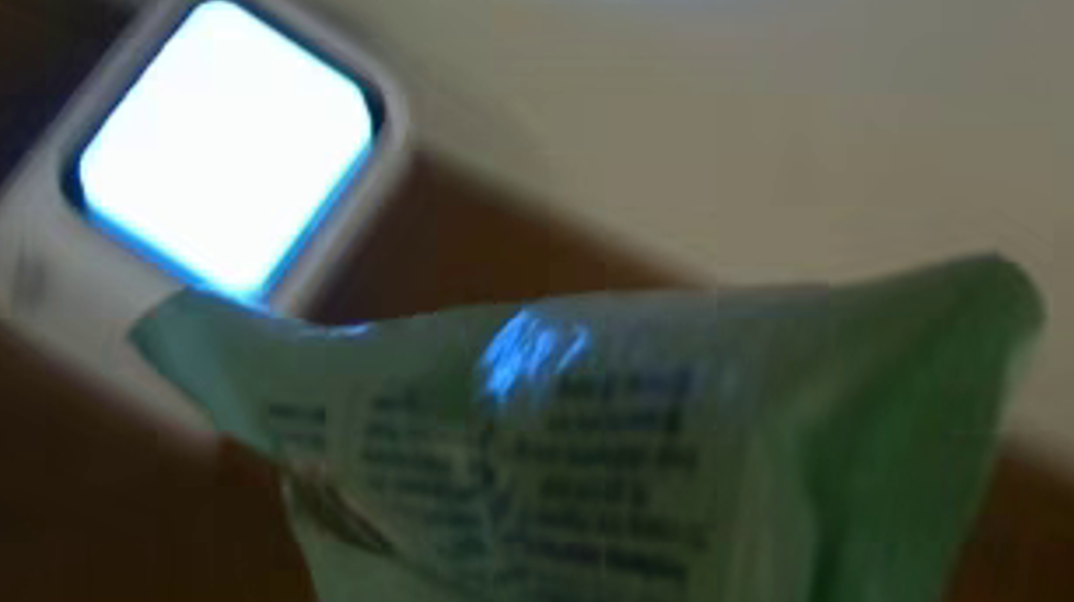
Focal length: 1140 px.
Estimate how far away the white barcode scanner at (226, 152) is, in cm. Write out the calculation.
Physical span: about 14.6 cm
Opposite edges: (66, 365), (325, 21)
Span in pixels = sqrt((325 - 66)^2 + (365 - 21)^2) = 431 px
Distance from the camera = focal length * physical span / span in pixels = 1140 * 14.6 / 431 = 38.6 cm
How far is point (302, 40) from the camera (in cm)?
37.1
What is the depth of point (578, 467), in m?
0.078
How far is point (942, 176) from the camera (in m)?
0.415
